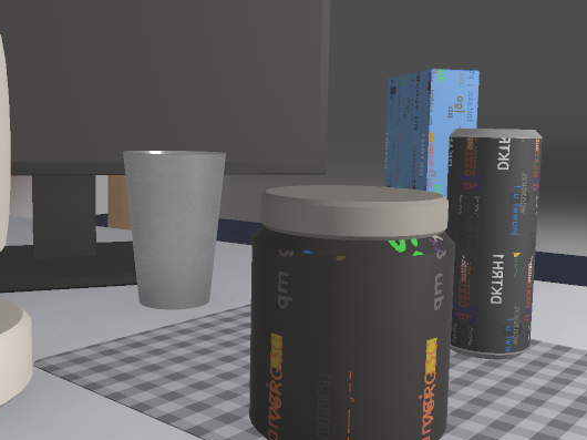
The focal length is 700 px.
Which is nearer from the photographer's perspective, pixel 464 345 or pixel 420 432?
pixel 420 432

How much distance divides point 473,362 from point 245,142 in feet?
1.166

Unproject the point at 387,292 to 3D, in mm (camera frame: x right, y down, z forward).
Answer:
(35, 27, 264)

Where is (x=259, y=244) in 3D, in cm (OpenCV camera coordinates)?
(-1.4, 1.0, 28.5)

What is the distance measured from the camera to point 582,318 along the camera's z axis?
51.0 cm

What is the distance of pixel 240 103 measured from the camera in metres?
0.679

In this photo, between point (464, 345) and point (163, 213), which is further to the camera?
point (163, 213)

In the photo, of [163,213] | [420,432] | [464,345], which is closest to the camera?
[420,432]

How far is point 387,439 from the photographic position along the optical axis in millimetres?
272

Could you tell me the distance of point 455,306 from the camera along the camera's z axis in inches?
16.38

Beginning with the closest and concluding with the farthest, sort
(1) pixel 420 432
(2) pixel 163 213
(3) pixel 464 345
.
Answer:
(1) pixel 420 432 → (3) pixel 464 345 → (2) pixel 163 213

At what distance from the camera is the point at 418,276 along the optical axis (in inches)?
10.55

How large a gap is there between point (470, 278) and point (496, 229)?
1.28 inches

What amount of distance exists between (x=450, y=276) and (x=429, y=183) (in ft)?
0.668

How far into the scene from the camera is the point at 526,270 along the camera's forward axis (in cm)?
40.7

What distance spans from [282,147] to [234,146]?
2.00 inches

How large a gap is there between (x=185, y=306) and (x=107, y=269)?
4.59 inches

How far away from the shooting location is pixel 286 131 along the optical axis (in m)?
0.699

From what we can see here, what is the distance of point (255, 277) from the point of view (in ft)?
0.957

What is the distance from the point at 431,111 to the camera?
1.558 feet

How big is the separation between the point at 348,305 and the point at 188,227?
256 mm

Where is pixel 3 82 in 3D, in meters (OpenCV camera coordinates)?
(-0.149, -0.071, 0.359)
